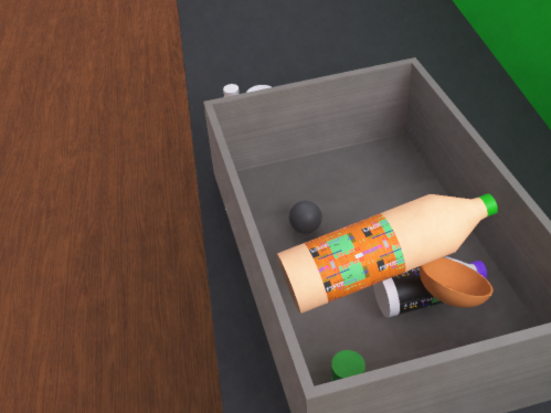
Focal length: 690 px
From this vantage point, how far off is the ball at (x=305, y=216)?
(A) 25.3 ft (B) 7.1 ft (C) 13.4 ft (D) 3.8 ft
Answer:
D
Tell me how far into the scene the bowl at (x=456, y=281) sits, measured from the camera.
(A) 3.4 ft (B) 6.6 ft (C) 13.1 ft
Answer:
A
What's the camera depth reading for pixel (x=93, y=184)?
(A) 7.5 ft (B) 30.3 ft (C) 19.0 ft (D) 11.9 ft
Answer:
A
Give me the range from the camera to pixel (x=41, y=342).
(A) 9.2 ft (B) 14.1 ft (C) 6.0 ft
Answer:
C
